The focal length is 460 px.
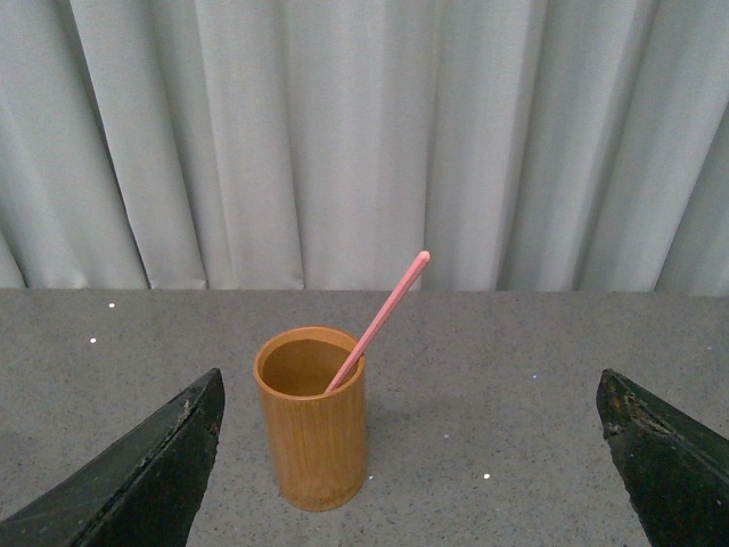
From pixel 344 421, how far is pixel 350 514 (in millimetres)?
94

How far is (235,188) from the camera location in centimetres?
56.0

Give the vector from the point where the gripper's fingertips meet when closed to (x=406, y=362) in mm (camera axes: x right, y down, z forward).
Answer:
(39, 73, 417)

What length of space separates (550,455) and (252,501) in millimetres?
266

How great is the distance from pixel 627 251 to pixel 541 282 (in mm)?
125

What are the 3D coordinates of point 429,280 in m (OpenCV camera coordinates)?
(0.097, 0.003, 0.681)

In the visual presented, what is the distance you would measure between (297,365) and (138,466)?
29.9 cm

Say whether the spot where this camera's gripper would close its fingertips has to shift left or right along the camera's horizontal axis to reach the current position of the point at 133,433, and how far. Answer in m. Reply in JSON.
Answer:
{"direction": "left", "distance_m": 0.047}

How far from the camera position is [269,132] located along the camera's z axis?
531 millimetres

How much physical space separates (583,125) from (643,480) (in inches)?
22.23

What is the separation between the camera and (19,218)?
616 millimetres

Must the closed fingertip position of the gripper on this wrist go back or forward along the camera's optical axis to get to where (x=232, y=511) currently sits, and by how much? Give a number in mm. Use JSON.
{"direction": "forward", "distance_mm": 263}

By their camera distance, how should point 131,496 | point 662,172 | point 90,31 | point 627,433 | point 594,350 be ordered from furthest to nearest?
1. point 662,172
2. point 594,350
3. point 90,31
4. point 627,433
5. point 131,496

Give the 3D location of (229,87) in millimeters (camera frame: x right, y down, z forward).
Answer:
(-150, -211, 497)

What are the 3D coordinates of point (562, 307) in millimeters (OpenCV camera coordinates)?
(269, 38, 617)

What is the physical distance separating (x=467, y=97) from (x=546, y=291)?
0.308 metres

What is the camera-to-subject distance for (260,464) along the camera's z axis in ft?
1.318

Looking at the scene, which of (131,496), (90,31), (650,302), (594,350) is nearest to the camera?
(131,496)

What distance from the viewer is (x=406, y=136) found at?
0.542m

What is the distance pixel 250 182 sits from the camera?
0.557 meters

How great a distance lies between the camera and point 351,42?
0.493 meters

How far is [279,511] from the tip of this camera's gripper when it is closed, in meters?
0.321

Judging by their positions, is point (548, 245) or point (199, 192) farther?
point (548, 245)

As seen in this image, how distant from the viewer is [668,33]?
1.684ft

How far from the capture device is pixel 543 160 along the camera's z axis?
599mm

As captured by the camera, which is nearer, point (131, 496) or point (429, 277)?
point (131, 496)

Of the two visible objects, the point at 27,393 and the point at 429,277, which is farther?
the point at 429,277
